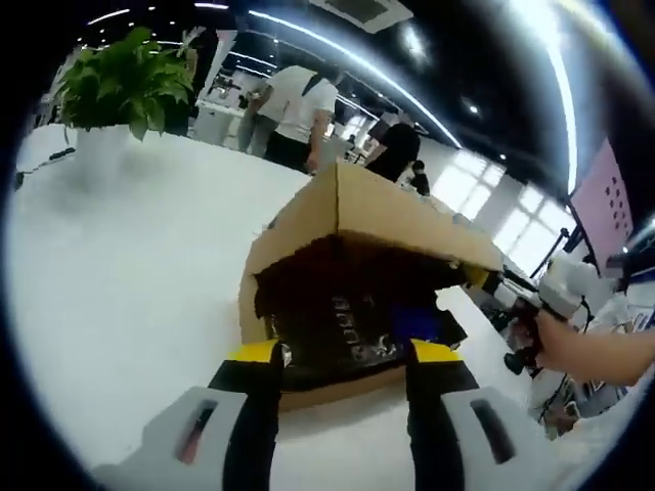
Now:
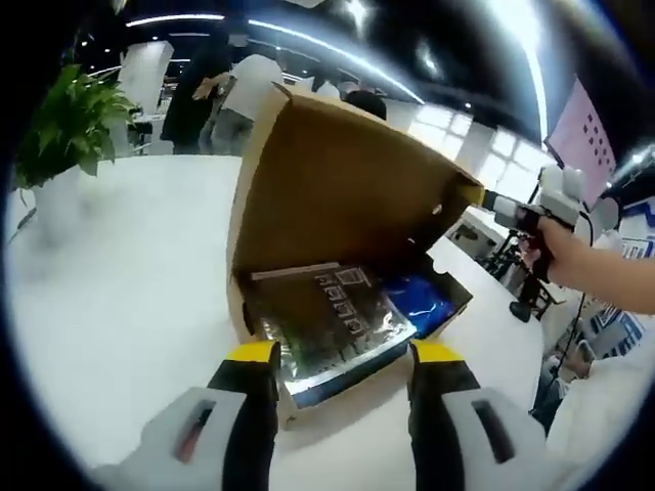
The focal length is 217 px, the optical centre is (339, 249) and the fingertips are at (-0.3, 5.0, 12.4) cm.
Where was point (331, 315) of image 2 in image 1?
[332, 323]
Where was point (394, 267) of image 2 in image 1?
[400, 295]
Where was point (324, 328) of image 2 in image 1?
[324, 333]
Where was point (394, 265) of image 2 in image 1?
[401, 294]
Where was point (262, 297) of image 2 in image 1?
[273, 296]
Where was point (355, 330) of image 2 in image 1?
[351, 341]
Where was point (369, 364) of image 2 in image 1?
[361, 370]
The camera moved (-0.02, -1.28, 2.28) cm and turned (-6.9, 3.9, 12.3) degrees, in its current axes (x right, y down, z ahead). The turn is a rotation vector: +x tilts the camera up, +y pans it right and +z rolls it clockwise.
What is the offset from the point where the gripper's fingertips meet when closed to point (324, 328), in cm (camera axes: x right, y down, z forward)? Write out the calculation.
In image 1: (324, 333)
Lens distortion: small
Without the rotation = (324, 333) rotated by (6.9, -3.9, -12.3) degrees = (325, 307)
Disparity in y = 307 - 328 = -21 px
Pixels from centre = 307 - 249 = 58 px
Depth = (focal length * move down - pixels from centre * move ahead) / disparity = (217 * (-1.28) - 58 * 2.28) / (-21) = (-277.76 - 132.24) / (-21) = -410 / (-21) = 19.5 cm
Right of the camera ~ -1.4 cm
Down from the camera ~ 7.6 cm
Offset = (right, down, depth) - fingertips = (-1.4, 7.6, 19.5) - (-0.3, 5.0, 12.4) = (-1.1, 2.6, 7.1) cm
Between the fingers? no
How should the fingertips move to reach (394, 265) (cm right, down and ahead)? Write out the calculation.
In image 1: (401, 294)
Lens distortion: too large to triangulate
Estimated depth ~ 32.5 cm
Right of the camera ~ 8.4 cm
Down from the camera ~ 2.5 cm
Offset = (right, down, depth) - fingertips = (8.4, 2.5, 32.5) - (-0.3, 5.0, 12.4) = (8.7, -2.5, 20.1) cm
Between the fingers? no
